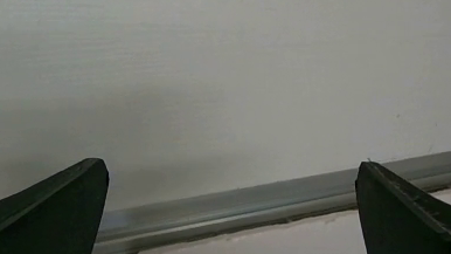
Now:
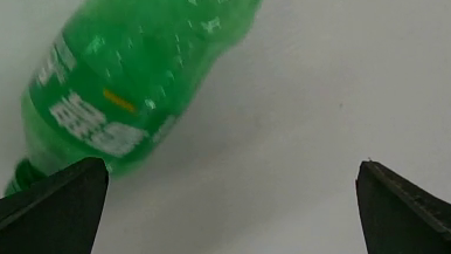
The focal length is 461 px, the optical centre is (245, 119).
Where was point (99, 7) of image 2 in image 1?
out of view
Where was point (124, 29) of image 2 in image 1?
out of view
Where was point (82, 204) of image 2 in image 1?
on the gripper
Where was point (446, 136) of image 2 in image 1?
out of view
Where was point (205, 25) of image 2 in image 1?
out of view
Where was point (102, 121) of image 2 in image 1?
out of view
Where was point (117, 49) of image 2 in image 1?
out of view
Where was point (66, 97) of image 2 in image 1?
out of view
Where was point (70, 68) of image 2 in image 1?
out of view
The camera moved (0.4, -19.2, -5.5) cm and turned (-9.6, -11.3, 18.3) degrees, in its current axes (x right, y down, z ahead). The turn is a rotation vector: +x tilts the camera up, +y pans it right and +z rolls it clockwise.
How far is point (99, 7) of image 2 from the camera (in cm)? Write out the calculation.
In image 1: out of view, so can't triangulate
Depth ≈ 17.2 cm
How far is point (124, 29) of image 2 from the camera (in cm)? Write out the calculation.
In image 1: out of view, so can't triangulate
Depth ≈ 16.9 cm
